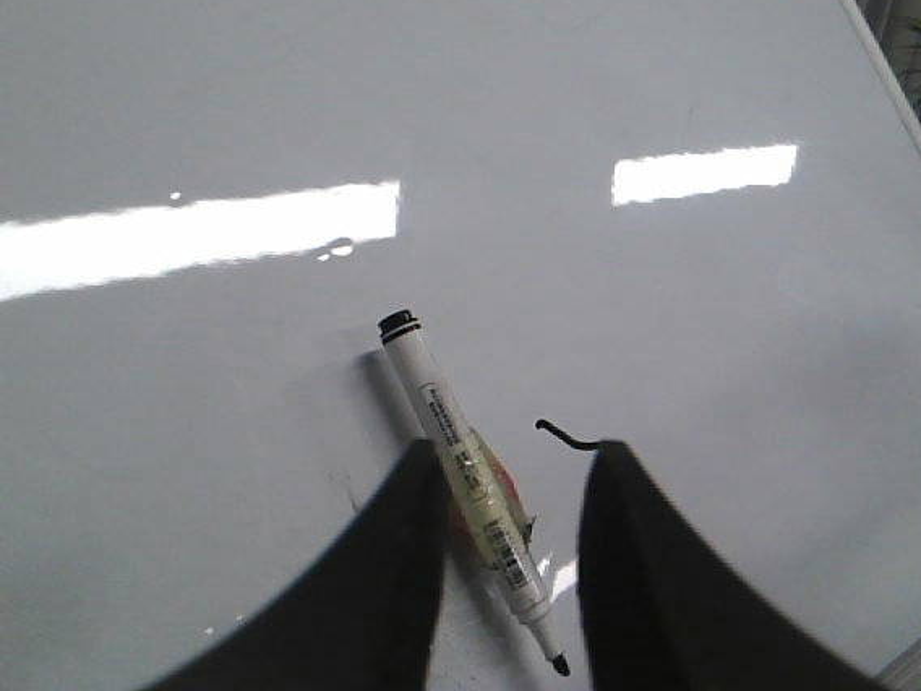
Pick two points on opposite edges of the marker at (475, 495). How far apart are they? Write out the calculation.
Physical span ≈ 1.8 cm
Edges: (457, 504), (503, 483)
Span in pixels = √((503 − 457)² + (504 − 483)²) = 51 px
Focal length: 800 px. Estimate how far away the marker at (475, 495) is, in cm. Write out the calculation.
Distance from the camera = focal length × physical span ÷ span in pixels = 800 × 1.8 ÷ 51 = 28.2 cm
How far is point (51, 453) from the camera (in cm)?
23.0
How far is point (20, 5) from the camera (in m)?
0.277
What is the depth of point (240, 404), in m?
0.263
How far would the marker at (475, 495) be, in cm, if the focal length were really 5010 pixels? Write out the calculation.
Distance from the camera = focal length × physical span ÷ span in pixels = 5010 × 1.8 ÷ 51 = 176.8 cm
